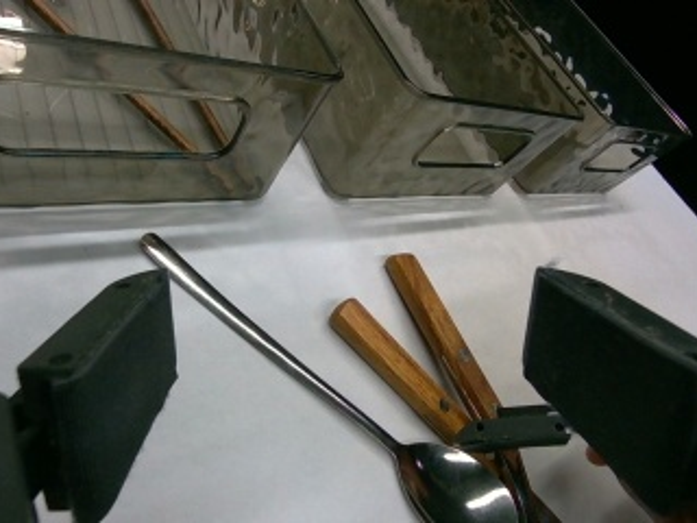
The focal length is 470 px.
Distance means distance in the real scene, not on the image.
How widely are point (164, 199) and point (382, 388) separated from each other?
12.5cm

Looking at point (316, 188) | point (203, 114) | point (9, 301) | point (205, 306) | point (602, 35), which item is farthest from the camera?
point (602, 35)

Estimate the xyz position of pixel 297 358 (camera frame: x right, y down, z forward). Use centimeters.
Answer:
(-2.1, 4.0, 19.4)

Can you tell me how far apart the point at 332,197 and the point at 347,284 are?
0.06m

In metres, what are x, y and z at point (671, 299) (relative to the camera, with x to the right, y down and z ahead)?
(0.263, 0.031, 0.404)

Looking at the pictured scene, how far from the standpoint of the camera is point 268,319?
0.647ft

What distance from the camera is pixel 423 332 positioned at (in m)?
0.23

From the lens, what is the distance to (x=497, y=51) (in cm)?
34.3

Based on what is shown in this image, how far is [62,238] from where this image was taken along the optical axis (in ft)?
0.55

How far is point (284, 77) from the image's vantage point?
0.16 meters

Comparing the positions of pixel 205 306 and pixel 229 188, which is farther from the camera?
pixel 229 188

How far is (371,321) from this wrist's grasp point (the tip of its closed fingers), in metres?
0.10

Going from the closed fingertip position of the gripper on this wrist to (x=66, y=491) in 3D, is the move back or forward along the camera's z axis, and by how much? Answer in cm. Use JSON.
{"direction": "back", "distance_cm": 5.2}

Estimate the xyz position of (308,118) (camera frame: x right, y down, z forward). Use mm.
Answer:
(-17, -58, 192)

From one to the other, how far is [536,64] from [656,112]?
17.3 cm

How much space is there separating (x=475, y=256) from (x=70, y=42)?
0.791 feet

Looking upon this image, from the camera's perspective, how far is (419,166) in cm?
26.1

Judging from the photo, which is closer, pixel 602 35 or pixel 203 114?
pixel 203 114

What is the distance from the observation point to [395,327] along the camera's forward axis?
0.759ft

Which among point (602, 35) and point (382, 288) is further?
point (602, 35)

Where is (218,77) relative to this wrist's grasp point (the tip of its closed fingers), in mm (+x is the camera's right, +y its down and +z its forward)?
(-43, -68, 37)

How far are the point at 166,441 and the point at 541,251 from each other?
0.28 m

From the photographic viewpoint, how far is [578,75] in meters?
0.47

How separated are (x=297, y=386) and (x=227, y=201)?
0.303ft

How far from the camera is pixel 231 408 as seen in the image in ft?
0.55

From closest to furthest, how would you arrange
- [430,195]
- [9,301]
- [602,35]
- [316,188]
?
[9,301], [316,188], [430,195], [602,35]

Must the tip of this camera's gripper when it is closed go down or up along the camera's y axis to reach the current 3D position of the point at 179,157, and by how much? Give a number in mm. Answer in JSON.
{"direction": "up", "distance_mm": 47}
